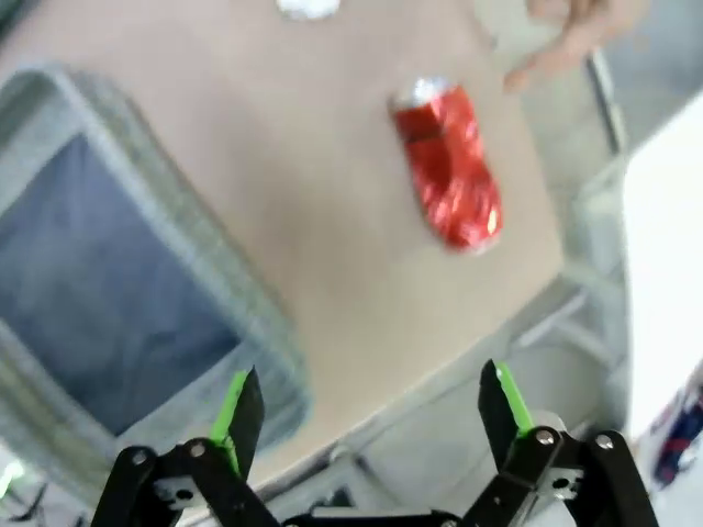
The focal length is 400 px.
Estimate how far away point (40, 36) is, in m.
0.192
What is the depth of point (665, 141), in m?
0.410
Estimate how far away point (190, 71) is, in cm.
24.2
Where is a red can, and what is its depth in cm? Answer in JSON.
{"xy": [449, 165], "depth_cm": 27.6}
